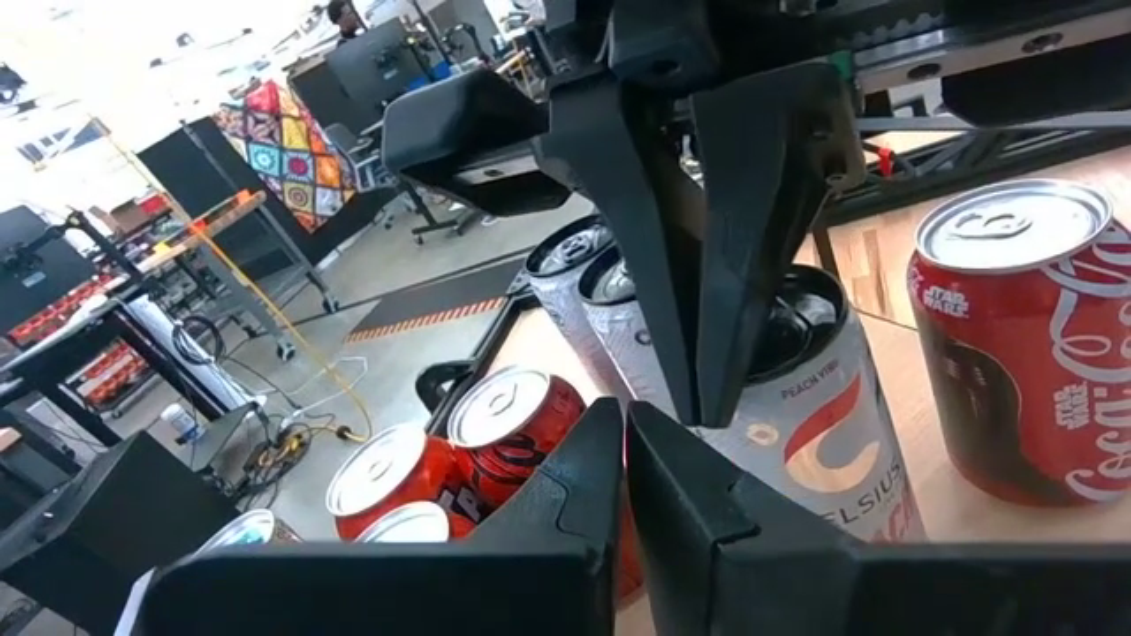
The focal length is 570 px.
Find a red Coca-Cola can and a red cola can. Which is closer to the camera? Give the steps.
Red Coca-Cola can: at (1018, 272), depth ≈ 17.9 cm
Red cola can: at (414, 523), depth ≈ 22.2 cm
Depths: 17.9 < 22.2
Closer to the camera: red Coca-Cola can
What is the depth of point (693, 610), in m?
0.066
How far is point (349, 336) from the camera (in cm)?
367.9
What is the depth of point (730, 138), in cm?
12.3
